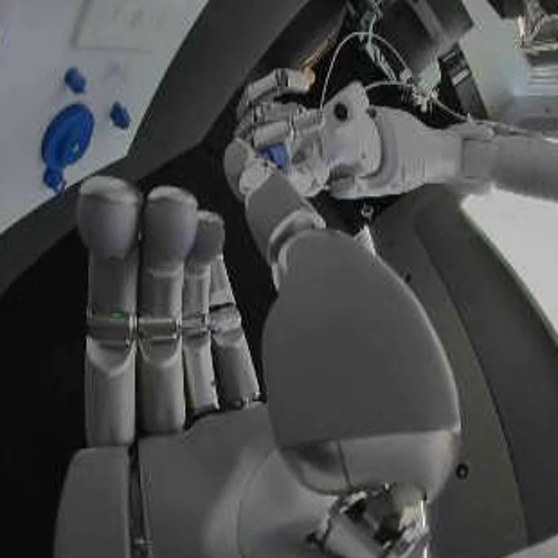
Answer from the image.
proximity winner the spot at pixel <98, 33> vs the spot at pixel <213, 191>: spot at pixel <98, 33>
the spot at pixel <328, 11> range from camera (m): 0.98
farther from viewpoint the spot at pixel <467, 306> vs the spot at pixel <456, 94>: spot at pixel <456, 94>
